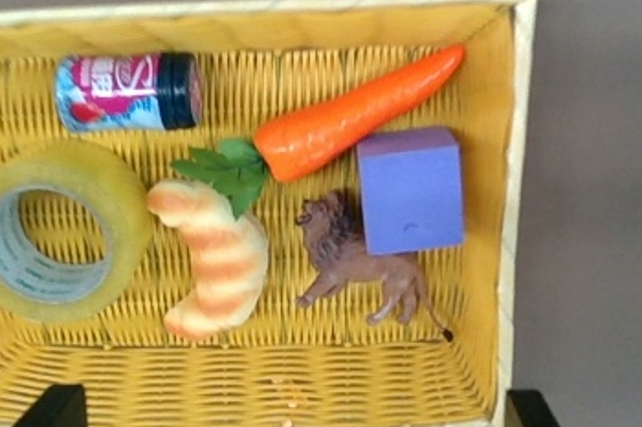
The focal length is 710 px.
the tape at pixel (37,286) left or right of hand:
left
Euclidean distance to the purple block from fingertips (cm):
26
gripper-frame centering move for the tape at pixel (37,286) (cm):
left: 19 / down: 7
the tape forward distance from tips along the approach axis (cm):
30
